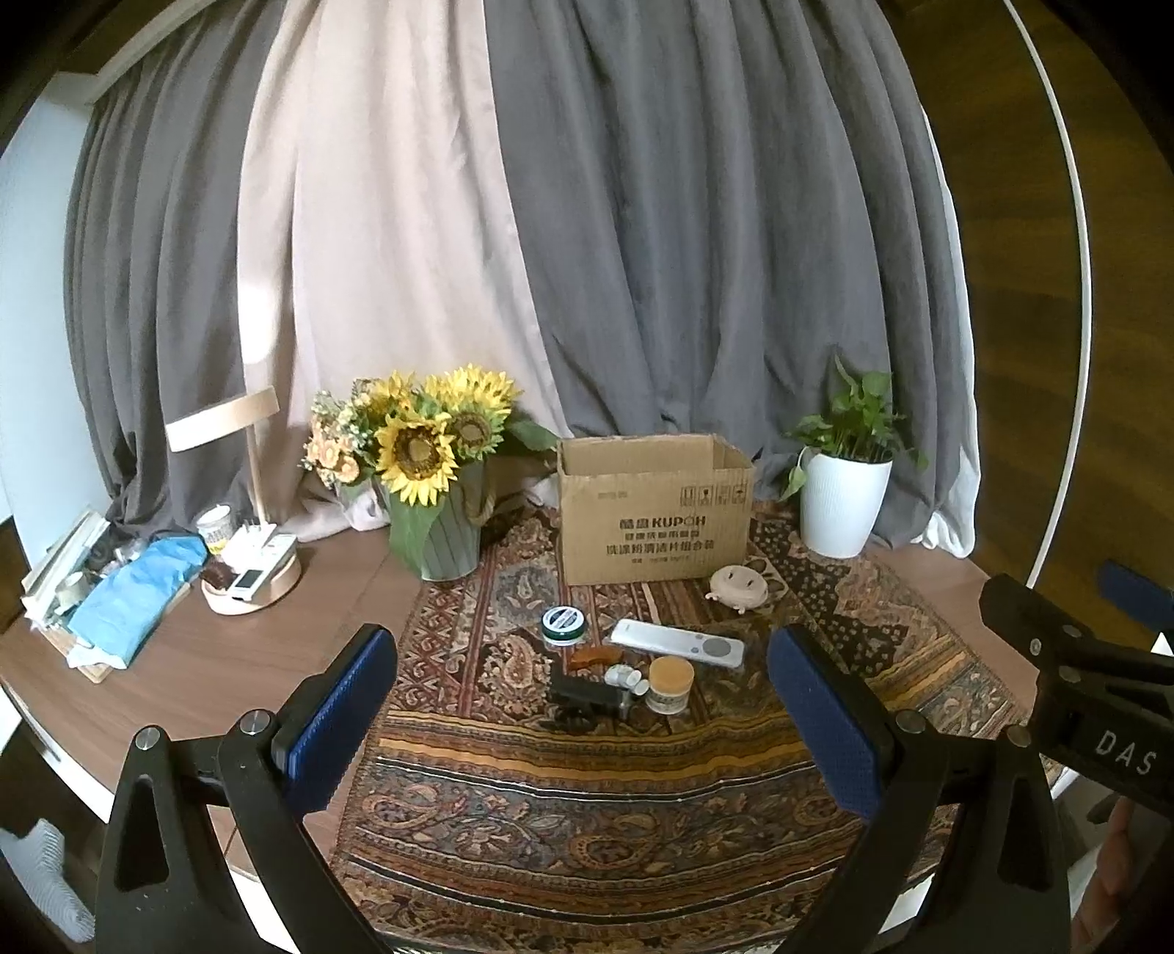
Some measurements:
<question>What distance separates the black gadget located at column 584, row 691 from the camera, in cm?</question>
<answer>The camera is 37.1 centimeters from the black gadget located at column 584, row 691.</answer>
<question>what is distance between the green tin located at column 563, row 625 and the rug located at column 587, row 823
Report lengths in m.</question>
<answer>About 0.220 meters, straight-line.</answer>
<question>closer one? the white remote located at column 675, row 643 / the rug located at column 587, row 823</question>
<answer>The rug is closest.</answer>
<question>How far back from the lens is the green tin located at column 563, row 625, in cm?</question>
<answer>Approximately 46.3 centimeters.</answer>
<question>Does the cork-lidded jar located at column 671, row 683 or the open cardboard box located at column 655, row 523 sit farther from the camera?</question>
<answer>The open cardboard box is the farther one.</answer>
